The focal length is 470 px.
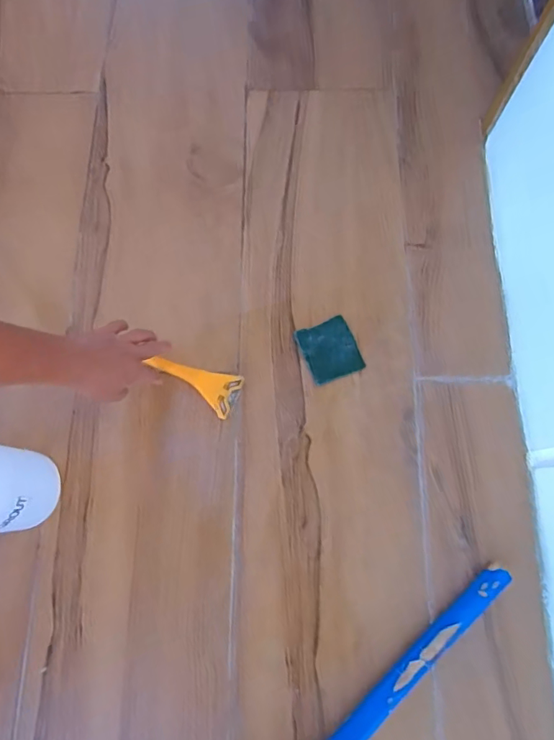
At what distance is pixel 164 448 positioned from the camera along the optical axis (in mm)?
610

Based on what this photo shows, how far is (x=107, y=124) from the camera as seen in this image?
75.7cm

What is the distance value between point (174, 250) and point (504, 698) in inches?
27.67

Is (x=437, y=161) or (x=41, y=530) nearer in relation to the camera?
(x=41, y=530)

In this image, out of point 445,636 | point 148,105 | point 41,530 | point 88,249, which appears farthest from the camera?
point 148,105

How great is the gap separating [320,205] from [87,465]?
499 mm

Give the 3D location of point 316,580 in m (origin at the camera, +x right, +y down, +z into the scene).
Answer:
(0.048, 0.255, 0.573)

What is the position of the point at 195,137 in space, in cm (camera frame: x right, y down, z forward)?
(-13.0, -37.0, 75.2)

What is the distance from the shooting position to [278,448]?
62.3 cm

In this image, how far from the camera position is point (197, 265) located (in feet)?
2.184

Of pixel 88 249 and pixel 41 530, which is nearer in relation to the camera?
pixel 41 530

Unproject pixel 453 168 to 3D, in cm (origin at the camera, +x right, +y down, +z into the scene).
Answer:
(27.6, -31.4, 73.8)

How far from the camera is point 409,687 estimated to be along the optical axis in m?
0.520

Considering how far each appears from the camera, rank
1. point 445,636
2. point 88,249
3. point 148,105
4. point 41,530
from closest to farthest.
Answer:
point 445,636 < point 41,530 < point 88,249 < point 148,105

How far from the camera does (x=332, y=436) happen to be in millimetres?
623

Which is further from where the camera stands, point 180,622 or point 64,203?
point 64,203

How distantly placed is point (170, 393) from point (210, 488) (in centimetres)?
13.6

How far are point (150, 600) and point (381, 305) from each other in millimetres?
487

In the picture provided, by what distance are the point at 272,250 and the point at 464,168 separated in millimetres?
333

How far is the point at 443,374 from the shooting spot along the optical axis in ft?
2.130

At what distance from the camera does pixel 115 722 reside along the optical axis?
0.543 m

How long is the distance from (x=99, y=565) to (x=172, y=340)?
296mm

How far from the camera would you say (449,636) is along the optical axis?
533mm
